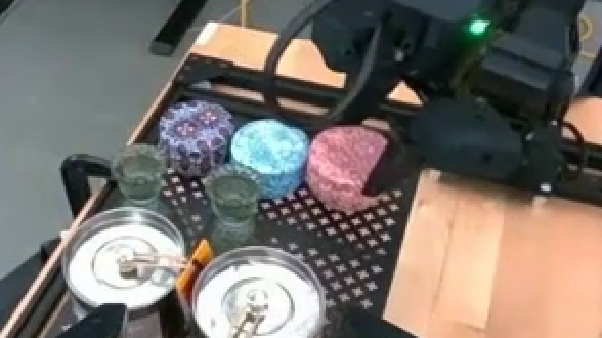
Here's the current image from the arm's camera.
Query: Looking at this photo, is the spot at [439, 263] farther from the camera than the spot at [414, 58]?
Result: yes
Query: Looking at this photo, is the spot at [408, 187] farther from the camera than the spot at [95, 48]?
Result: no
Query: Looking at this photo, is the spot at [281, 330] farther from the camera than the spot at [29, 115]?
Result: no
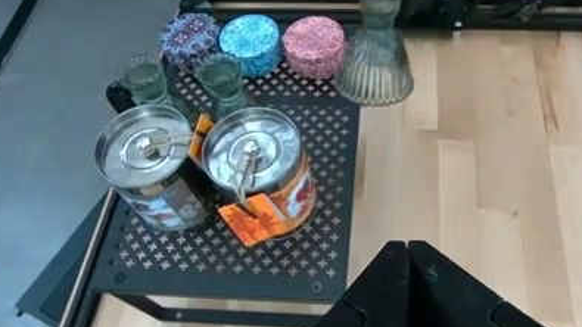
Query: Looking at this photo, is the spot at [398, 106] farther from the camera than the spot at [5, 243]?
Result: no
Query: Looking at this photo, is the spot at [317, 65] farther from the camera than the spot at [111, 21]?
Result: no
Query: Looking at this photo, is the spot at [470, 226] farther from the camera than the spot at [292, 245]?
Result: yes
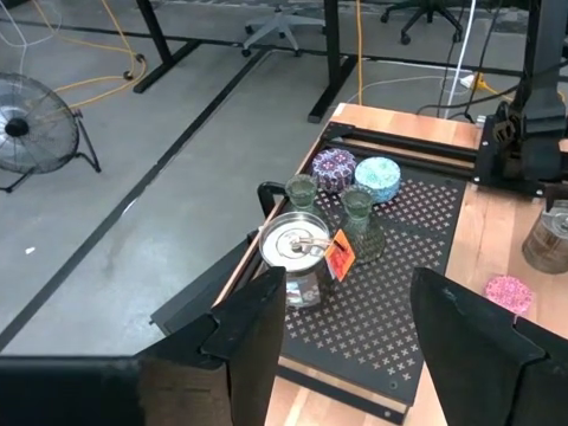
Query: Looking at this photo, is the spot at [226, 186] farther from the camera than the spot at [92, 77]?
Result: no
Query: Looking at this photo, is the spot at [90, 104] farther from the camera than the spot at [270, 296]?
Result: yes
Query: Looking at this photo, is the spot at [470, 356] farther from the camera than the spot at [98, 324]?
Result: no
